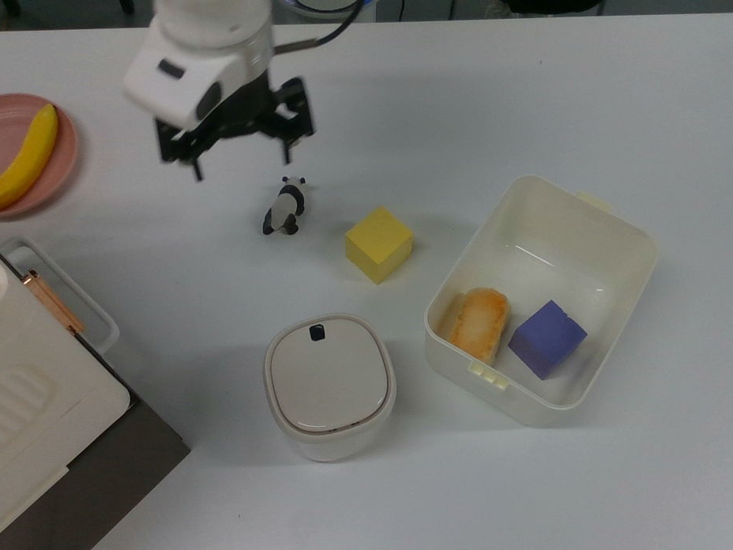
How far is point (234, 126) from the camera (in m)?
0.661
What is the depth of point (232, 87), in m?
0.555
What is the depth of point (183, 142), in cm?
68.4
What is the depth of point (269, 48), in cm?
56.8
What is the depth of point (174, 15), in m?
0.501
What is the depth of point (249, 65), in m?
0.553
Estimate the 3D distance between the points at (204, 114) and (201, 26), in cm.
6.7
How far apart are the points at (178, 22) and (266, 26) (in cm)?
7.0
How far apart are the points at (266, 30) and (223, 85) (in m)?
0.054
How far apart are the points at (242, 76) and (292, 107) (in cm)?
11.2
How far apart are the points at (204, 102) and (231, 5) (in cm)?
7.7
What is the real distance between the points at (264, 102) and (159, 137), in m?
0.105
